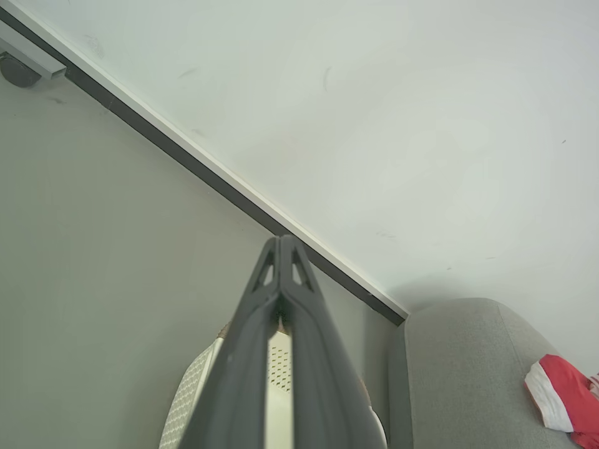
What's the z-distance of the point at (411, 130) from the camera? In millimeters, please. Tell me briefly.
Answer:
The point at (411, 130) appears at a camera distance of 612 mm.
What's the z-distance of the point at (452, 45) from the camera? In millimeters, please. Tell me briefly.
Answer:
The point at (452, 45) appears at a camera distance of 522 mm.
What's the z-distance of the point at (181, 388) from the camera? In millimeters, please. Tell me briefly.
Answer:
The point at (181, 388) appears at a camera distance of 431 mm.
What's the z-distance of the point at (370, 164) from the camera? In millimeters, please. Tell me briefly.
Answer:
The point at (370, 164) appears at a camera distance of 664 mm.
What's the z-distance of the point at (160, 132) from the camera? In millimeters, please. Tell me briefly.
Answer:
The point at (160, 132) appears at a camera distance of 657 mm.
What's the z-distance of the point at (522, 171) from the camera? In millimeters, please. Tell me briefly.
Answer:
The point at (522, 171) appears at a camera distance of 639 mm.
